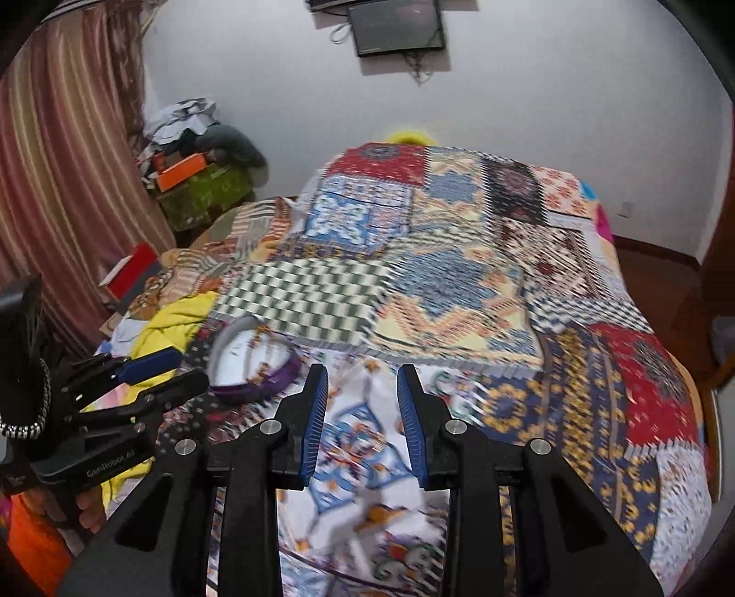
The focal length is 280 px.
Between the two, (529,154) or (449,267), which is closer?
(449,267)

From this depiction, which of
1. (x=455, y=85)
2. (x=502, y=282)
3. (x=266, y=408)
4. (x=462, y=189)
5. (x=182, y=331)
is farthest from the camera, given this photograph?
(x=455, y=85)

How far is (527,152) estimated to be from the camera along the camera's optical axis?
1052 millimetres

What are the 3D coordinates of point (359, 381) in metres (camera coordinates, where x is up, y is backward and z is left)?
(-0.072, -0.254, -0.001)

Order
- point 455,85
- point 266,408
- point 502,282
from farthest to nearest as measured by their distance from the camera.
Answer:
point 455,85 → point 502,282 → point 266,408

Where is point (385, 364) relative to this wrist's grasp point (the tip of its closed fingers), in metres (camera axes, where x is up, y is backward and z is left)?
(-0.019, -0.122, -0.023)

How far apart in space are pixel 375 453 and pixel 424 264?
0.21 metres

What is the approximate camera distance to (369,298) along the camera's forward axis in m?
0.30

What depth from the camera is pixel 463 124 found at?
3.518 ft

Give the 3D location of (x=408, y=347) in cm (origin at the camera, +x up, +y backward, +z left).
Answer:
(-4.1, -26.5, -4.8)

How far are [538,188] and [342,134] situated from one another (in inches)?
42.99

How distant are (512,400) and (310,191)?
1.969 feet

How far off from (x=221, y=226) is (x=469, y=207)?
93.5 centimetres

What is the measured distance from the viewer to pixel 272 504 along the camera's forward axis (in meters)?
0.05

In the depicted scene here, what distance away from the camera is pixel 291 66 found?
1028 millimetres

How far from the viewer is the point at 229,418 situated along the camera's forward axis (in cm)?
25.2

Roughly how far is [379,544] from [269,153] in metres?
1.76

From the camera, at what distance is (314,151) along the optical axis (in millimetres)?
1389

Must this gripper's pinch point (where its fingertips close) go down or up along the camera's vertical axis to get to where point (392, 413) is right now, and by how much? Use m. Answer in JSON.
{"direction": "down", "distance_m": 0.059}

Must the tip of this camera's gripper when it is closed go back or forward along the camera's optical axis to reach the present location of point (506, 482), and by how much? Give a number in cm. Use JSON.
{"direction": "back", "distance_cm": 7.0}

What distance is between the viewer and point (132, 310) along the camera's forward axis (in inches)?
27.10

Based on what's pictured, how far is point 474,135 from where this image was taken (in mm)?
1095

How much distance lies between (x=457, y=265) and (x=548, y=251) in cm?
28.9

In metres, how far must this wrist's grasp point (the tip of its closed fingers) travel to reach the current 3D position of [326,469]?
0.13

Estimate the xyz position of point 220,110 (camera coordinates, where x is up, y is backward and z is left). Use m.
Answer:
(1.150, -1.256, 0.821)

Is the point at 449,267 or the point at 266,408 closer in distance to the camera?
the point at 266,408
